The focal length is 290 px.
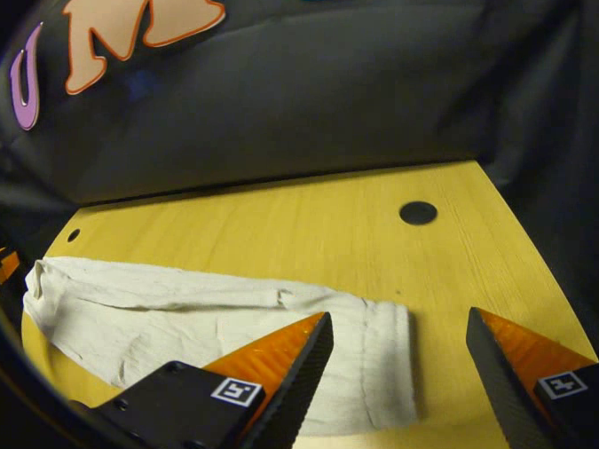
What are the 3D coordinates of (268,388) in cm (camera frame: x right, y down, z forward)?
(-1.6, 6.3, 8.3)

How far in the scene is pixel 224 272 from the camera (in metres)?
0.394

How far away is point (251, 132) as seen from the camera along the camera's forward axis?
48.7 centimetres

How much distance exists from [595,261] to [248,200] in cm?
83.3

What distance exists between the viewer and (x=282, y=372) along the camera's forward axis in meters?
0.094

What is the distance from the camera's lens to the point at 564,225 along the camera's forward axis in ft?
1.700

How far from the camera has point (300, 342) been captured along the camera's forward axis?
0.390ft

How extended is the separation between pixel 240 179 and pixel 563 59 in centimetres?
70.4

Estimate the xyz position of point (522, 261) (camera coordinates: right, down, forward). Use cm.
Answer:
(25.8, 5.9, 25.9)

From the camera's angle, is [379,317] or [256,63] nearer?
[379,317]

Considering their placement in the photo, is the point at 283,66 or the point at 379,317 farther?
the point at 283,66

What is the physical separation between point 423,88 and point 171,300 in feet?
1.691

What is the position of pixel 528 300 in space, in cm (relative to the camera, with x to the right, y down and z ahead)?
(22.9, 10.1, 21.8)

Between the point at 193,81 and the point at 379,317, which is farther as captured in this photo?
the point at 193,81

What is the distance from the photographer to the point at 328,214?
44.1cm

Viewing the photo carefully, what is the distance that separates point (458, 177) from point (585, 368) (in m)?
0.454

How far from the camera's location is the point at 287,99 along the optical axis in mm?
431

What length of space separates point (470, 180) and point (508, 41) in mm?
302

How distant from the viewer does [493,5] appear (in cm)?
24.2

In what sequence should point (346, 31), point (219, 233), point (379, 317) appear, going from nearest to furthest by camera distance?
point (379, 317) < point (346, 31) < point (219, 233)

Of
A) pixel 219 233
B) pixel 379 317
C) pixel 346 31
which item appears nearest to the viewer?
pixel 379 317

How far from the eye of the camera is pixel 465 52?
31.9 centimetres

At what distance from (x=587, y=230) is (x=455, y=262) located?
0.532 m
